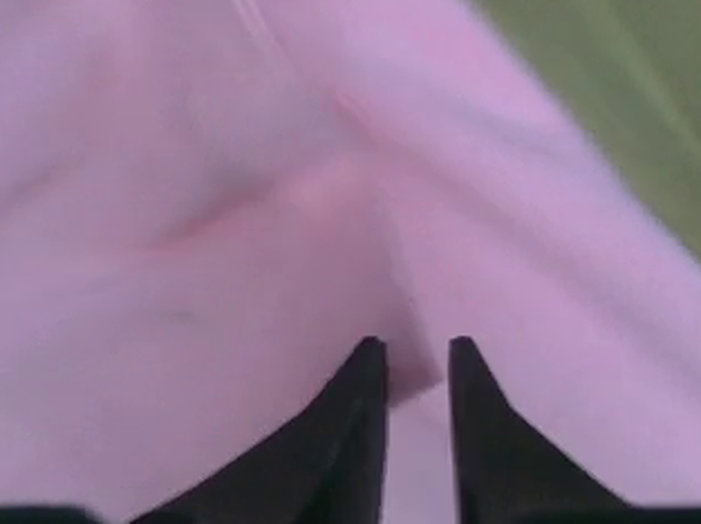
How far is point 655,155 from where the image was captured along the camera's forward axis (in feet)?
0.694

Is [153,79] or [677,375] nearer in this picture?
[153,79]

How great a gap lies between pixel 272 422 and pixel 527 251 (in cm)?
7.0

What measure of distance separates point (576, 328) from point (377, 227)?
5.7 cm

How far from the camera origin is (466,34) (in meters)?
0.191

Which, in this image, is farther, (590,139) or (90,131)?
(590,139)

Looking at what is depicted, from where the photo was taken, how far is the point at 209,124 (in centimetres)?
18.3

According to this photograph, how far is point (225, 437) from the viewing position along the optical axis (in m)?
0.198

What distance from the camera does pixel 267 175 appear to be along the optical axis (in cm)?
18.7

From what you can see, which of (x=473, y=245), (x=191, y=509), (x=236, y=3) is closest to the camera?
(x=191, y=509)

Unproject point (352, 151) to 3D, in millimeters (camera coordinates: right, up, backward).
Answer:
(1, 24, -191)

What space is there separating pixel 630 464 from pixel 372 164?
0.343 ft

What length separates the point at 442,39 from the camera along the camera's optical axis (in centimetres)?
19.0

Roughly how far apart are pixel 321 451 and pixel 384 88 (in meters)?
0.107

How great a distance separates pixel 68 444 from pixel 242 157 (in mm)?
71

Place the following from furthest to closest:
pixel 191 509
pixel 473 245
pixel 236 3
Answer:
pixel 473 245 → pixel 236 3 → pixel 191 509

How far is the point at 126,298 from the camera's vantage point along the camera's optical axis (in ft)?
0.618

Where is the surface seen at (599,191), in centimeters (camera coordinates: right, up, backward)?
(5.7, 1.6, -19.9)

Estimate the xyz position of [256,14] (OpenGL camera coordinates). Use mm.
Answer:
(-19, 50, -180)

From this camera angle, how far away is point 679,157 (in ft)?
0.698

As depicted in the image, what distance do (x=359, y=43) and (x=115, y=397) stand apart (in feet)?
0.296

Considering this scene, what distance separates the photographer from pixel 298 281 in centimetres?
19.2
